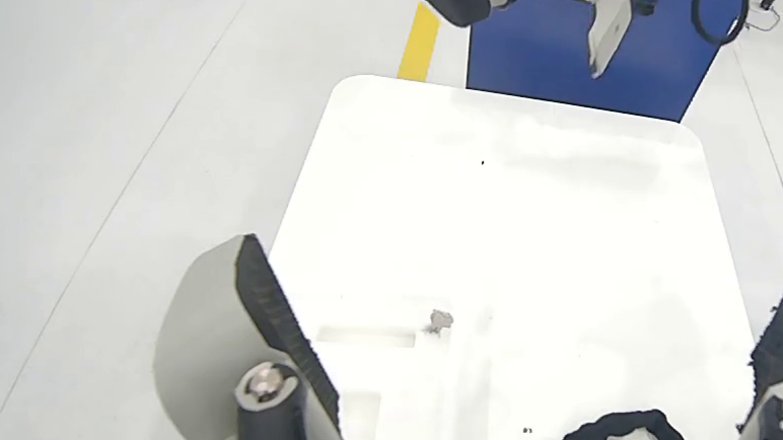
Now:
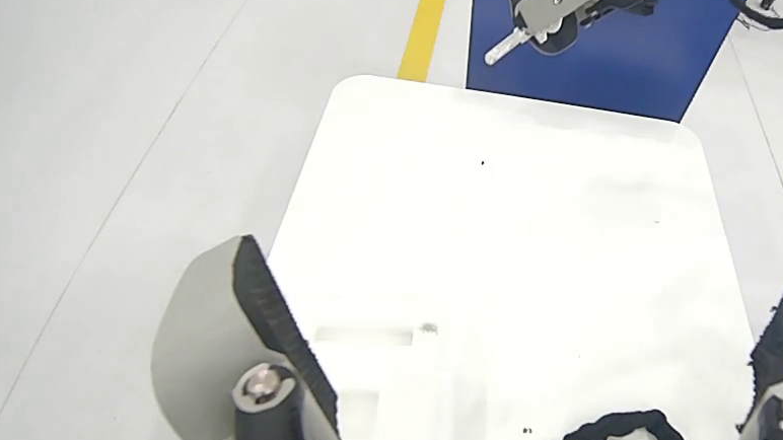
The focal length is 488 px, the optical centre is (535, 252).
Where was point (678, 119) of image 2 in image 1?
[678, 119]
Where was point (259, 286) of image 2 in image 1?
[261, 285]
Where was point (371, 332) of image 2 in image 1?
[372, 332]
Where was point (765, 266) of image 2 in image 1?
[765, 266]
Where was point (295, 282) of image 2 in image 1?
[296, 282]
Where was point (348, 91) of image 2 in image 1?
[348, 91]
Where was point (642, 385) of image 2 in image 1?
[642, 386]
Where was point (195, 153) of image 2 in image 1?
[195, 153]
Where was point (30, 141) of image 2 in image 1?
[31, 141]
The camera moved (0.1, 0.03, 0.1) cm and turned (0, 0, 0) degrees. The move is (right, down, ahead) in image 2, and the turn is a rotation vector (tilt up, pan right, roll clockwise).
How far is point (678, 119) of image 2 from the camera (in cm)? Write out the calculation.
Match in image 1: (678, 119)
Lens distortion: small
Without the rotation = (678, 119) rotated by (0, 0, 0) degrees = (678, 119)
Disparity in x = 678 - 678 = 0 px, too small to triangulate
Depth ≈ 89.6 cm
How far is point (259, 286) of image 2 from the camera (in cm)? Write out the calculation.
Match in image 1: (261, 285)
Lens distortion: small
Without the rotation = (261, 285) rotated by (0, 0, 0) degrees = (261, 285)
Disparity in x = 261 - 259 = 2 px, too small to triangulate
Depth ≈ 9.7 cm
